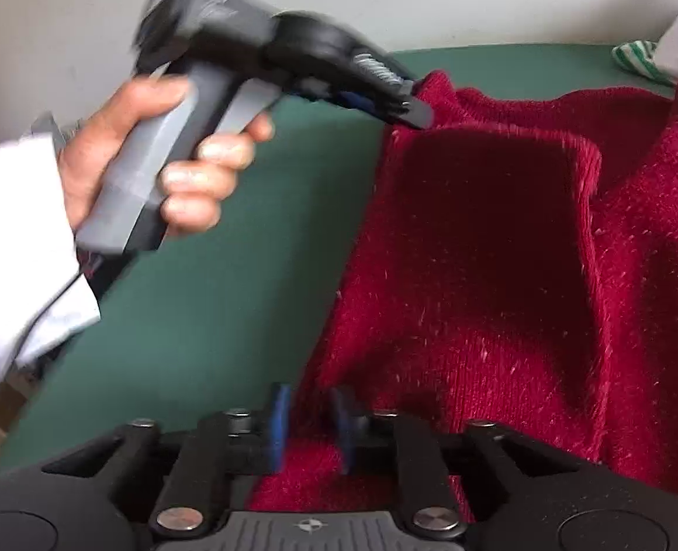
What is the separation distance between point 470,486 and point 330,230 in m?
0.25

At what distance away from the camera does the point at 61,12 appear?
556 mm

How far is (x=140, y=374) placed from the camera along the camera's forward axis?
0.26 metres

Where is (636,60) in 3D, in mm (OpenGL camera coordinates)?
(335, 244, -358)

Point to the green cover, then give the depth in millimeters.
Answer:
[203,285], 310 millimeters

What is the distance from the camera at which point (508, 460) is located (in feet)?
0.24

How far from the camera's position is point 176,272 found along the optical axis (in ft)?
1.10

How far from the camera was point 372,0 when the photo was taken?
1.519 feet

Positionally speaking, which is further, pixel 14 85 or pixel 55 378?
pixel 14 85

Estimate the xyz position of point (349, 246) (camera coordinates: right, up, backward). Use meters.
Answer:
(0.007, 0.020, -0.295)

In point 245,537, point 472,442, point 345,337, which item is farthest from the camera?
point 345,337

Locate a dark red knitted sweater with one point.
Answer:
(543, 285)

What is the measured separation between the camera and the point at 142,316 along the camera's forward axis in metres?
0.30

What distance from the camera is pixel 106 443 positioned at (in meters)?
0.07

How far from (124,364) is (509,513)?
277 mm

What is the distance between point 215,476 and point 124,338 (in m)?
0.26

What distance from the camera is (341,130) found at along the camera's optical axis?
1.487 feet

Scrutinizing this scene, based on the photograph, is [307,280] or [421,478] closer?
[421,478]

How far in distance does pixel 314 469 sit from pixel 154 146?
147 mm
